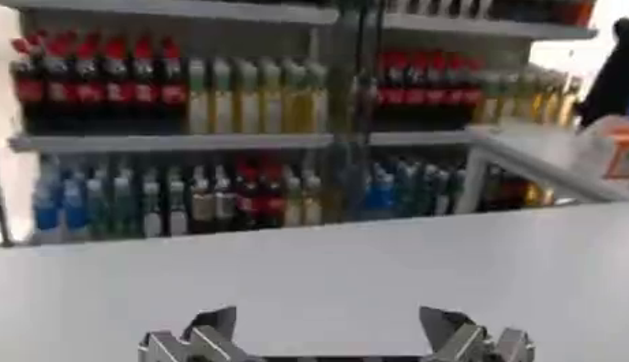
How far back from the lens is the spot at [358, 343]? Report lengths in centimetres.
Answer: Approximately 41.5 cm.
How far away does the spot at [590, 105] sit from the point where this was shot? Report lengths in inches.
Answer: 56.9 in or so.
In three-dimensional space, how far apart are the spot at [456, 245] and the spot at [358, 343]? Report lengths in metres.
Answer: Somewhere around 0.265 m.
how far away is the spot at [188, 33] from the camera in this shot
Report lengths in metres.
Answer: Roughly 1.515 m from the viewpoint.
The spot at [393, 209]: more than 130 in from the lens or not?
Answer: No
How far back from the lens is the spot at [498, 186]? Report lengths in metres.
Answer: The depth is 1.680 m.
